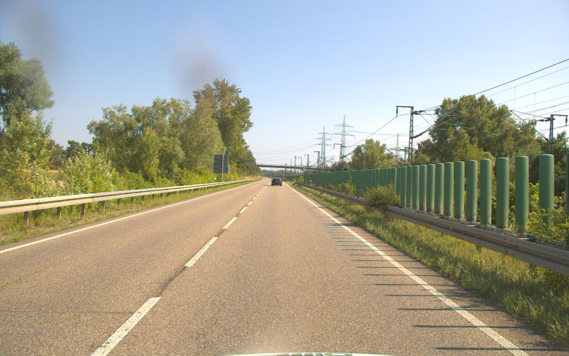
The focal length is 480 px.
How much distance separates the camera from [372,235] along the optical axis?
13.0 metres

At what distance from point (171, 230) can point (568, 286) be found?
32.4 ft

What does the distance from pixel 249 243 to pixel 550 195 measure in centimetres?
630

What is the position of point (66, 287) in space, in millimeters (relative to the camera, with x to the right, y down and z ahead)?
(-3022, 1448, 6494)

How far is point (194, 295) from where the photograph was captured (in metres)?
6.10

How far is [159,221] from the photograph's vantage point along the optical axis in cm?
1565

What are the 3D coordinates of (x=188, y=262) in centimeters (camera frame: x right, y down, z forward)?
(-177, 146, 845)

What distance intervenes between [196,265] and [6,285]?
110 inches

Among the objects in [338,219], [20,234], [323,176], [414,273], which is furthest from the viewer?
[323,176]

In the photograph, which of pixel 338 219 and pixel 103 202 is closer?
pixel 338 219

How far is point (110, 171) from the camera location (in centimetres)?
2595

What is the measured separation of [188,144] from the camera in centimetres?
6441

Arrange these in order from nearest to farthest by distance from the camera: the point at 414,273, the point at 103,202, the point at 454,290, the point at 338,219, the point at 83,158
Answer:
1. the point at 454,290
2. the point at 414,273
3. the point at 338,219
4. the point at 103,202
5. the point at 83,158

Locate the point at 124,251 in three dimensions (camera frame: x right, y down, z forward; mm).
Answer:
(-3320, 1461, 9642)

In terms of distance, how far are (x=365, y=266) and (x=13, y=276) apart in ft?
18.3

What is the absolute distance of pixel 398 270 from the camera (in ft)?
26.6

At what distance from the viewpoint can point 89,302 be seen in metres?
5.80

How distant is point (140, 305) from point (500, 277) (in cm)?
492

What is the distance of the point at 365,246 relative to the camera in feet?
35.5

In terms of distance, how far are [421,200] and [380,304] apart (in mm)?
7942

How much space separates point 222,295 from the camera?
6063mm

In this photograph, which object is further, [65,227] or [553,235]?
[65,227]

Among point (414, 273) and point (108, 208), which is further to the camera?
point (108, 208)
